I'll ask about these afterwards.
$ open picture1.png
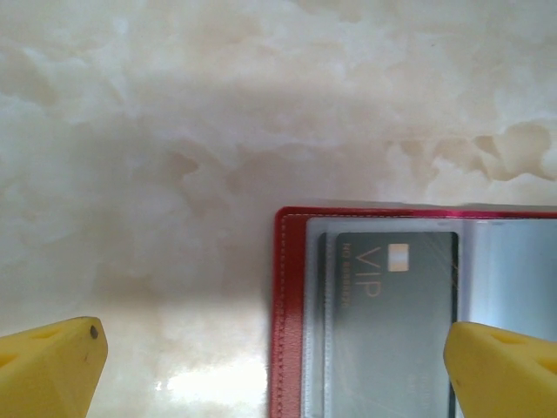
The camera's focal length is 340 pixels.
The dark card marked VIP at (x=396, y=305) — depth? Somewhere near 146 mm.
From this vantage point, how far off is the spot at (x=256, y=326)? Somewhere near 137 mm.
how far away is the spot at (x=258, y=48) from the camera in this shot Its depth is about 135 mm.
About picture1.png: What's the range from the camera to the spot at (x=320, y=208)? It's roughly 140 mm from the lens.
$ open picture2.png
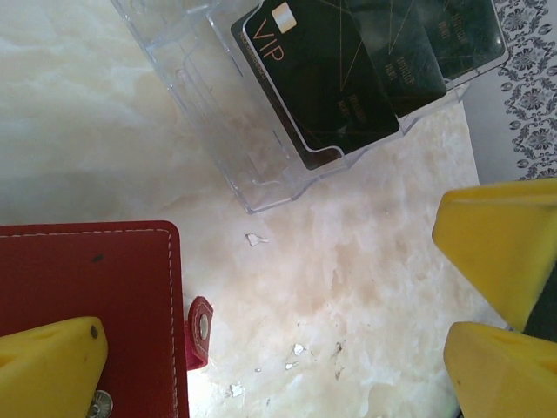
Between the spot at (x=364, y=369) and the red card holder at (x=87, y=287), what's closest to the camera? The red card holder at (x=87, y=287) is nearer.
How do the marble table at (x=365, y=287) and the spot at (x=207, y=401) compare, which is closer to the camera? The nearer one is the spot at (x=207, y=401).
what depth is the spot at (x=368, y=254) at Estimated at 271 mm.
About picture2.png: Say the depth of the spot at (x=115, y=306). Approximately 113 mm.
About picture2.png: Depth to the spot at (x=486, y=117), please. Around 527 mm.
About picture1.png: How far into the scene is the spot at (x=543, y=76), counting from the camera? Depth: 157 mm.
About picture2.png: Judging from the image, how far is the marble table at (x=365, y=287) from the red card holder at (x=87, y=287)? I get 203 mm.
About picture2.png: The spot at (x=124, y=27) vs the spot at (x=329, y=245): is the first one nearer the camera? yes
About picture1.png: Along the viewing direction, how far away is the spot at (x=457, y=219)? Roughly 151 mm.
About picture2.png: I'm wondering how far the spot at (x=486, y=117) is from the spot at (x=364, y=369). Approximately 466 mm.
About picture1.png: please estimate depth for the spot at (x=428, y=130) Roughly 148 mm from the viewpoint.
